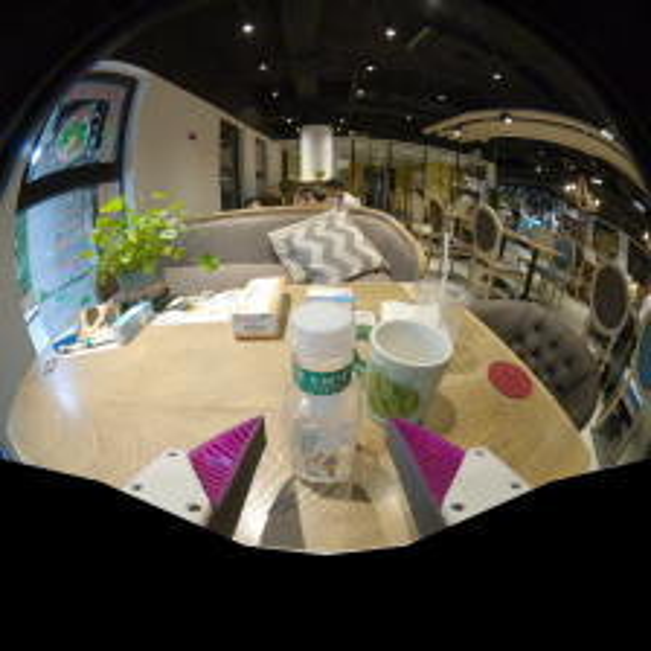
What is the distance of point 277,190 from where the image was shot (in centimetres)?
466.6

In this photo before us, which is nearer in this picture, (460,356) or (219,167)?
(460,356)

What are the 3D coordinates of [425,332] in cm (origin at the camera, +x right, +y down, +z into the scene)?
(11.2, 0.9, 27.0)

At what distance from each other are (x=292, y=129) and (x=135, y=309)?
5902mm

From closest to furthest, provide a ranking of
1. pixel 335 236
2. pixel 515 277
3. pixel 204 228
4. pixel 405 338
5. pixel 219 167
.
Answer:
pixel 405 338 → pixel 335 236 → pixel 204 228 → pixel 515 277 → pixel 219 167

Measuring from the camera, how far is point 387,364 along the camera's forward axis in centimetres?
22.3

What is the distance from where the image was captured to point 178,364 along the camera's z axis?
348 mm

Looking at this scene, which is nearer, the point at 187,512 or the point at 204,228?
the point at 187,512

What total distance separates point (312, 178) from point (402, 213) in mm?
2648

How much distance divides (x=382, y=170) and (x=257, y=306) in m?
6.456

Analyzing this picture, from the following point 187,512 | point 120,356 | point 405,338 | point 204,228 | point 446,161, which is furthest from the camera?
point 446,161

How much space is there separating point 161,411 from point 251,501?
0.571 ft

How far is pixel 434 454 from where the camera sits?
0.101 meters

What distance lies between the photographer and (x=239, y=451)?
0.352 ft

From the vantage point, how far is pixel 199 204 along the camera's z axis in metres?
2.435

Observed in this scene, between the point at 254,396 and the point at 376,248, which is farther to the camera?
the point at 376,248

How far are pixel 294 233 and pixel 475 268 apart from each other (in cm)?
203.8

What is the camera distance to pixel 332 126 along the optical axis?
4060 millimetres

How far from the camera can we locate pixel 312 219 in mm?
1346

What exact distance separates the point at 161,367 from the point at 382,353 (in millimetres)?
336

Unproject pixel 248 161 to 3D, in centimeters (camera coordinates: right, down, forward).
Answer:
(-144.9, -305.4, 386.8)

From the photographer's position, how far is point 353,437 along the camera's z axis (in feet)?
0.578

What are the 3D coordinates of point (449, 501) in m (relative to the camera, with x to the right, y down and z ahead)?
(0.043, 0.062, 0.065)
